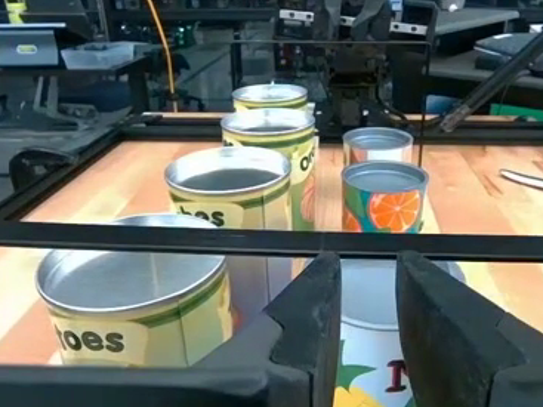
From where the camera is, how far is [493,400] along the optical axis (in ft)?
0.186

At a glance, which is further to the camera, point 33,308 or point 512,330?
point 33,308

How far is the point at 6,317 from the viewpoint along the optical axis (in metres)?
0.390

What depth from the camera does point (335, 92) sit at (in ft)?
2.378

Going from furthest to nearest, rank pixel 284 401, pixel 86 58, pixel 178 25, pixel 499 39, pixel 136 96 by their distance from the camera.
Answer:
pixel 178 25 → pixel 136 96 → pixel 86 58 → pixel 499 39 → pixel 284 401

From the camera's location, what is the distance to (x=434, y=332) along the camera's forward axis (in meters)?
0.077

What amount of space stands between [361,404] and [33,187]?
0.546 m

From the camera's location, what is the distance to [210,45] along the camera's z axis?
11.804 ft

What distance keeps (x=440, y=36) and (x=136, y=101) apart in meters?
1.738

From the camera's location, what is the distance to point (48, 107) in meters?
3.125

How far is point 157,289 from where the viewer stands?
158mm

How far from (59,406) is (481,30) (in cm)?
129.4

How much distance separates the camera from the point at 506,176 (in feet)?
1.974

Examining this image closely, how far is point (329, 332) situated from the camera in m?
0.074

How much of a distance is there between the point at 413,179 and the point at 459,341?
12.11 inches

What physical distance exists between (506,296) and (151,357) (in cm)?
31.7

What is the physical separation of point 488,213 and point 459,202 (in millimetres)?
40

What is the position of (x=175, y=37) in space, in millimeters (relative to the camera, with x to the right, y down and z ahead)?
(-703, -1230, 3588)

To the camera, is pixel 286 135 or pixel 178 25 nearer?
pixel 286 135

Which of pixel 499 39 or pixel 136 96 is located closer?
pixel 499 39

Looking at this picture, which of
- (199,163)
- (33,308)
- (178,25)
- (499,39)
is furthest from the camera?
(178,25)

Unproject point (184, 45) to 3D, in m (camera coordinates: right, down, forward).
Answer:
(-0.643, -1.184, 3.613)

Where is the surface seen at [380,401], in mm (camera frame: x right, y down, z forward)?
(39, 70, 168)
